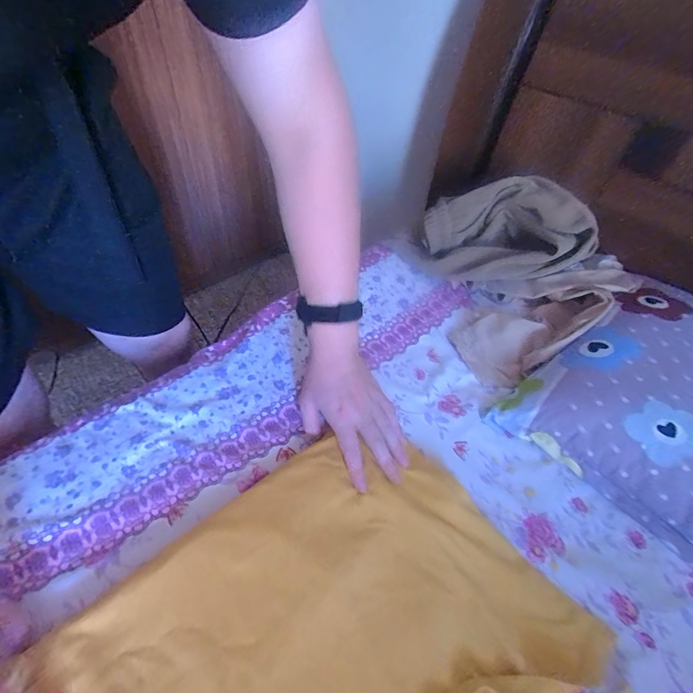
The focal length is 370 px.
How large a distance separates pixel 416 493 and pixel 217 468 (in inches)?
9.01

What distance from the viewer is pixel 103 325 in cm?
58.5

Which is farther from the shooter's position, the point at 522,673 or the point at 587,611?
the point at 587,611

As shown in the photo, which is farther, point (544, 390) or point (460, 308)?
point (460, 308)

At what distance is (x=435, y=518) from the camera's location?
0.383 meters

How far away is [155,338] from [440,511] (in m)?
0.527

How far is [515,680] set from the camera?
31.3 centimetres

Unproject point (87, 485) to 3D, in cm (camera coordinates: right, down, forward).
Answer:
(-29.1, 15.6, 41.5)

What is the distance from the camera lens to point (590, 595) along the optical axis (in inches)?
14.44

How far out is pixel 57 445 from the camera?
455mm

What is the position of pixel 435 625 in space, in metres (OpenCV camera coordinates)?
(0.080, 0.250, 0.330)

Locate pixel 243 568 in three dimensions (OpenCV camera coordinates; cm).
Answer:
(-9.4, 20.2, 33.6)

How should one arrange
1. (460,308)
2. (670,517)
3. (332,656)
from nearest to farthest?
(332,656) < (670,517) < (460,308)

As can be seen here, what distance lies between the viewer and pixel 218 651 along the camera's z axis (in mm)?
300

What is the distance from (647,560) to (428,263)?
53.0 cm

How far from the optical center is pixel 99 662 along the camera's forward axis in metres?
0.291

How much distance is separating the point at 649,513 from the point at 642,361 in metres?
0.180

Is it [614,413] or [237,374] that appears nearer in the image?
[614,413]

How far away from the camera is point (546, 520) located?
1.379ft

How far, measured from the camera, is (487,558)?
1.214 ft

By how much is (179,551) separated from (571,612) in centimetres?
37.9

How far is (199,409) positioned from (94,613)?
22.7cm

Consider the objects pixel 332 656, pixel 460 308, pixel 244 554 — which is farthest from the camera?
pixel 460 308
